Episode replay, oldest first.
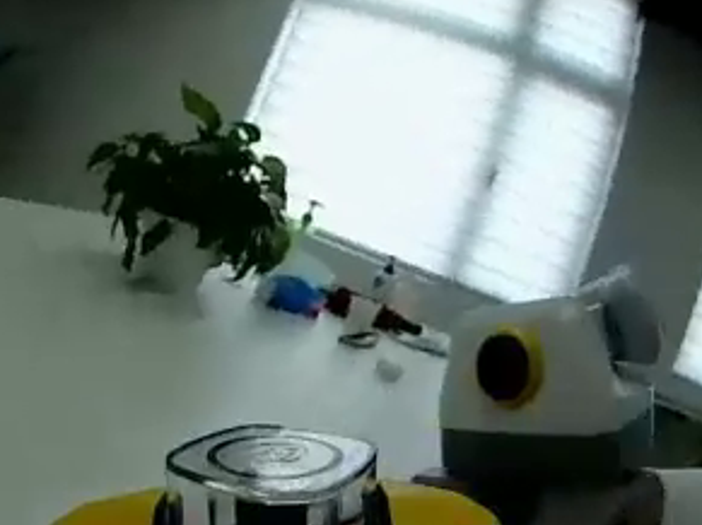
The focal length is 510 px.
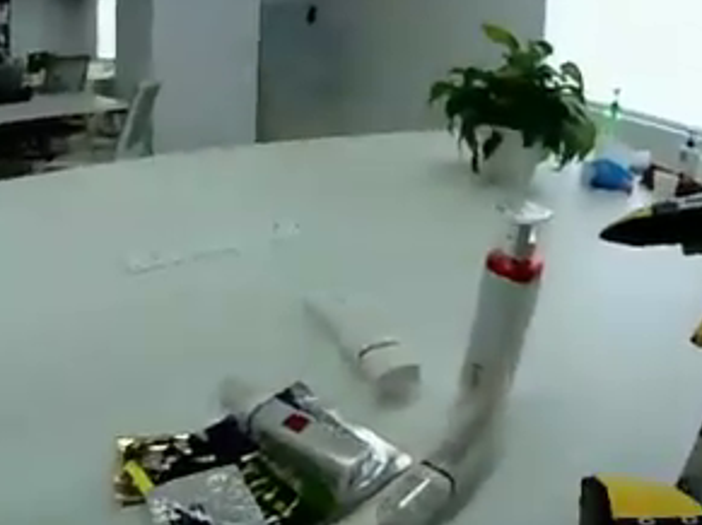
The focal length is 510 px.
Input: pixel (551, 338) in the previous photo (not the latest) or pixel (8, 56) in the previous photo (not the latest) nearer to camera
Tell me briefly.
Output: pixel (551, 338) in the previous photo (not the latest)
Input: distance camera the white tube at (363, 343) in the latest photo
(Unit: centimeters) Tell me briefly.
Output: Around 44 centimetres.
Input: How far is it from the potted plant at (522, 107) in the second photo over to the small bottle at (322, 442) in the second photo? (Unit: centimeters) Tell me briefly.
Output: Somewhere around 95 centimetres.
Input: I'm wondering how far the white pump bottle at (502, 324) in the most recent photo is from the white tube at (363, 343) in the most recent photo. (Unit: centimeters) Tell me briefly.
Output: That's roughly 13 centimetres.
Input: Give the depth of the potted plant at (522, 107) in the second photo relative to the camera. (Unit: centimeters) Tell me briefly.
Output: It's roughly 104 centimetres from the lens.
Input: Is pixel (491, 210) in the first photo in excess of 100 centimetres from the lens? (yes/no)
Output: Yes
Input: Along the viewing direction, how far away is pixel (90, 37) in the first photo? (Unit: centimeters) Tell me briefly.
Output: Depth: 259 centimetres.
